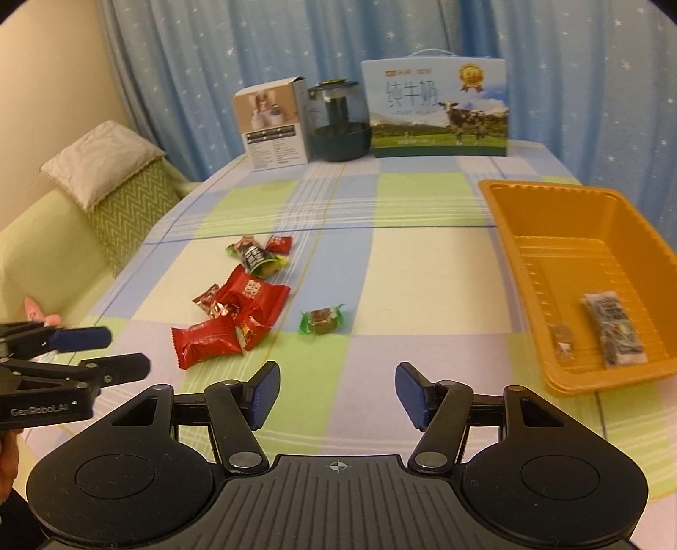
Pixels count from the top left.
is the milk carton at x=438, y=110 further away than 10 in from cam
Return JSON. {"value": true}
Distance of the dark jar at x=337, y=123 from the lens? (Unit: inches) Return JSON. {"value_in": 22.7}
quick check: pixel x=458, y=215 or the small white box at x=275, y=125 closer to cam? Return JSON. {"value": "pixel x=458, y=215"}
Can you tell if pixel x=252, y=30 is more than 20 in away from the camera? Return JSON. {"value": true}
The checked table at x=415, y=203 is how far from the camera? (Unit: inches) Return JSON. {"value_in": 17.0}
